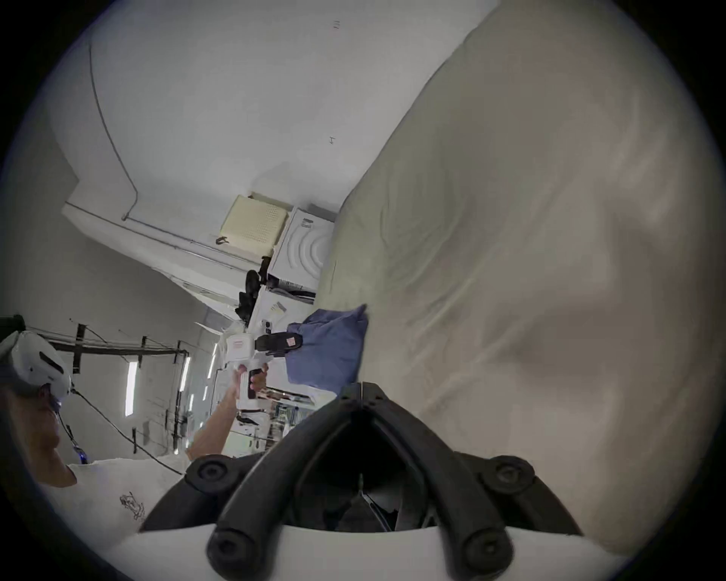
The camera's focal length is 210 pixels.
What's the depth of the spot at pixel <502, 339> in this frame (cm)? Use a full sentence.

Measured from the camera, the spot at pixel <502, 339> is 15.1 cm away.

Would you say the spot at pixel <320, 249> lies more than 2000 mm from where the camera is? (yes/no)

no

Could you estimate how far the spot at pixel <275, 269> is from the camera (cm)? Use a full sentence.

In camera coordinates, the spot at pixel <275, 269> has a depth of 131.4 cm.

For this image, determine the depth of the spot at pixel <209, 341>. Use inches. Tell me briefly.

The depth of the spot at pixel <209, 341> is 172.5 in.

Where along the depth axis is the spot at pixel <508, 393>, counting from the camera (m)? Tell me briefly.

The depth of the spot at pixel <508, 393> is 0.128 m.

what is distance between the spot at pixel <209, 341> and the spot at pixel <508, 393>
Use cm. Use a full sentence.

The Euclidean distance from the spot at pixel <209, 341> to the spot at pixel <508, 393> measures 590.8 cm.

